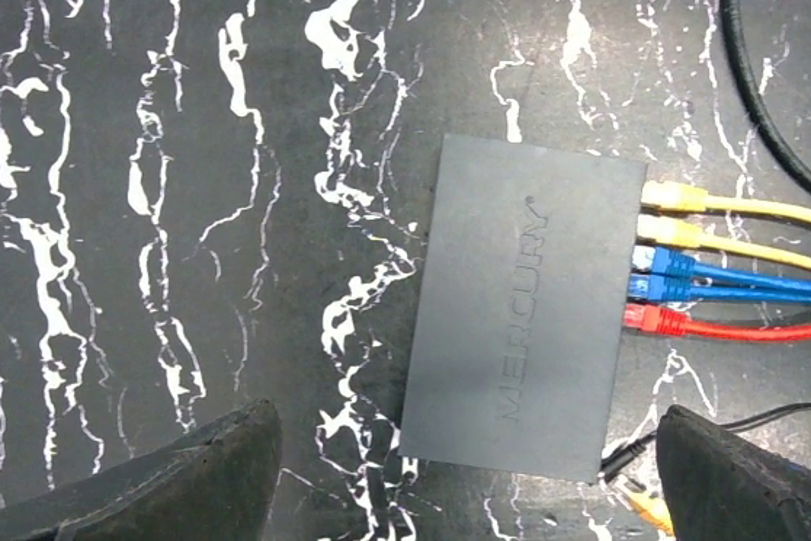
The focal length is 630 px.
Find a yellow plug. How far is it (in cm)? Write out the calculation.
Pixel: (679, 197)
Edge pixels: (643, 193), (704, 200)
Size in the image = √((704 - 643)² + (200 - 193)²) = 61 px
Real size ≈ 3.0 cm
Distance from the camera = focal length · real size / size in the image = 630 · 3.0 / 61 = 31.0 cm
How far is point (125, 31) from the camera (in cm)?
32.3
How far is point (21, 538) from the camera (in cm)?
6.9
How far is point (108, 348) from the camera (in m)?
0.33
